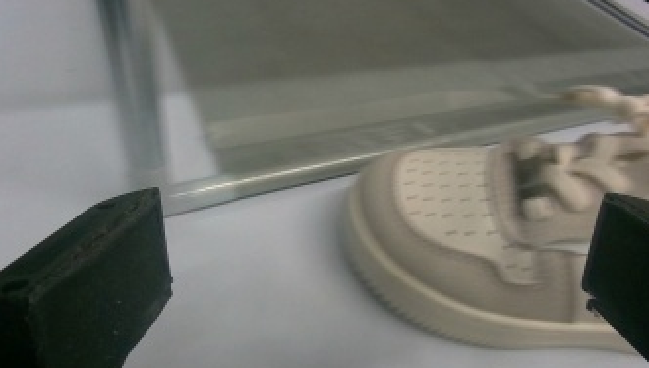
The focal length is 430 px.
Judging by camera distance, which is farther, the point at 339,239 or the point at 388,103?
the point at 388,103

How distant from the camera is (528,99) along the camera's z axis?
0.903ft

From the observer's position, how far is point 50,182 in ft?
0.558

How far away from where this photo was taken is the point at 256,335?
0.139m

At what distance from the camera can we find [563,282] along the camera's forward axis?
137 mm

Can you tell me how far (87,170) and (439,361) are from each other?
0.509 ft

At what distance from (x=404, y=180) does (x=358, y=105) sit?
0.096m

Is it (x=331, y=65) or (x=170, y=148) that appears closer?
(x=170, y=148)

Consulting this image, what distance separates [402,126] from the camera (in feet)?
0.751

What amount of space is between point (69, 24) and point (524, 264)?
0.268m

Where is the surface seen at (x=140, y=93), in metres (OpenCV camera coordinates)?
(-0.055, -0.027, 0.129)

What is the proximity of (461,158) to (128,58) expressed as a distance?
115 mm

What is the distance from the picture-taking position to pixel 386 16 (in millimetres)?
326

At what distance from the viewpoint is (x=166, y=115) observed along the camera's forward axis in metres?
0.208

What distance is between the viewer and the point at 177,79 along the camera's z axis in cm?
22.8

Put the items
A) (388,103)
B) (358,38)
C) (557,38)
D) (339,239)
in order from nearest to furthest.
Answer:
1. (339,239)
2. (388,103)
3. (358,38)
4. (557,38)

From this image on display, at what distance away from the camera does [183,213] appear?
6.69 inches

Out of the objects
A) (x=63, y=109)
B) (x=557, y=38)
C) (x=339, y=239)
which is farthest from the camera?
(x=557, y=38)

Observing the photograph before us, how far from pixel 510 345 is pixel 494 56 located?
23.2 centimetres

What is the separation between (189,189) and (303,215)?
4.7 cm

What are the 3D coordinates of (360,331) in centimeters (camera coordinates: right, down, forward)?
(1.3, 5.1, 14.6)

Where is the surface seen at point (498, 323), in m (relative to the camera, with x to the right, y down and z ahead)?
(0.058, 0.046, 0.139)

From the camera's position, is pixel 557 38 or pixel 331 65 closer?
pixel 331 65
